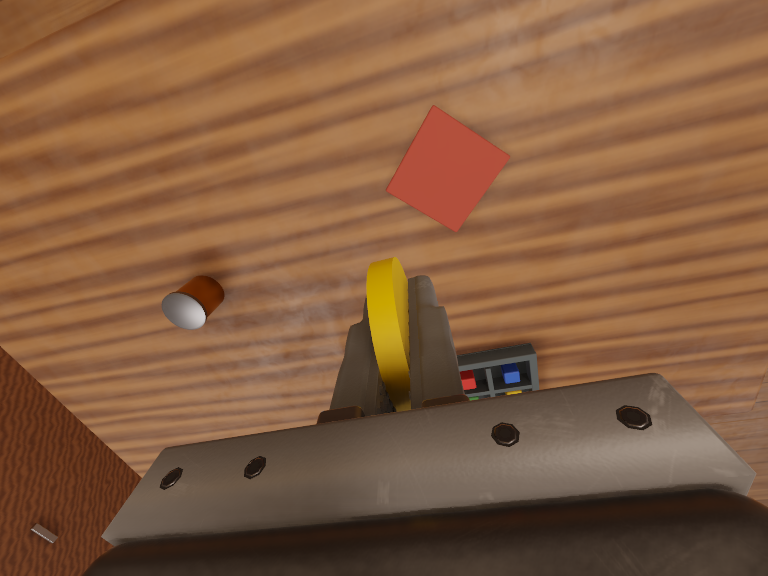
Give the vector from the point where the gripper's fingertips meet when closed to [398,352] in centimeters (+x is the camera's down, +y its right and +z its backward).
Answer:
(1.5, -0.5, 5.7)

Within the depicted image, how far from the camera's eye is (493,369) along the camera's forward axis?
21.16 inches

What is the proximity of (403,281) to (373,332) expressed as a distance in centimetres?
4.0

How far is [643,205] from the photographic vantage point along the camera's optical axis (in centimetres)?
39.7

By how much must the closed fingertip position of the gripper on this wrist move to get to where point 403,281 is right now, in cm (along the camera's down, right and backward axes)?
(-0.7, -0.1, 2.0)

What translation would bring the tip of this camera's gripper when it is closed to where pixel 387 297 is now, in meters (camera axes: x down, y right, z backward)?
(-0.002, -0.008, 0.052)

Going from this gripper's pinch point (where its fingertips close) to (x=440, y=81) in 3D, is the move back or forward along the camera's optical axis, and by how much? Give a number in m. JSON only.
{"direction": "forward", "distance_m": 0.195}

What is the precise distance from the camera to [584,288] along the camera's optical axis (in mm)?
458

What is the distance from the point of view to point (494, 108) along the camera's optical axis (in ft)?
1.174

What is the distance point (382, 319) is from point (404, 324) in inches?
0.51

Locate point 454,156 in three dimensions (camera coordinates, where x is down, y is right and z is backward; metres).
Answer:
(-0.157, 0.084, -0.380)

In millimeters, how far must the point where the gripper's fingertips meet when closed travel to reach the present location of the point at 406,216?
289

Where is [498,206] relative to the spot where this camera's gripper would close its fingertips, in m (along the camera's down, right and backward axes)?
(-0.109, 0.138, -0.256)

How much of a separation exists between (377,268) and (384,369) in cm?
3.5

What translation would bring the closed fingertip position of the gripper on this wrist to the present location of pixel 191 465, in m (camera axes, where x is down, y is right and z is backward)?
(0.035, -0.052, 0.083)

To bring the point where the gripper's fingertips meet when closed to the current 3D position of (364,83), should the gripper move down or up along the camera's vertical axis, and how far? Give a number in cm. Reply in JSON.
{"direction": "up", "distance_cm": 23.2}

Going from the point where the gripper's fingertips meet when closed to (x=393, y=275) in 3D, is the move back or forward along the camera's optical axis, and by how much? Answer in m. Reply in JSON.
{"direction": "back", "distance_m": 0.044}

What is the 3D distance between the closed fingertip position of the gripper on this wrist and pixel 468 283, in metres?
0.333

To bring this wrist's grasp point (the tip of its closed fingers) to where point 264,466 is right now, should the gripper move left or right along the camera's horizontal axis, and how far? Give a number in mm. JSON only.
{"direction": "left", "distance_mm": 34}

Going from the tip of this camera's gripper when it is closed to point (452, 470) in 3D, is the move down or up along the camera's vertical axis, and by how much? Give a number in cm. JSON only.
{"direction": "down", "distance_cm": 2.6}
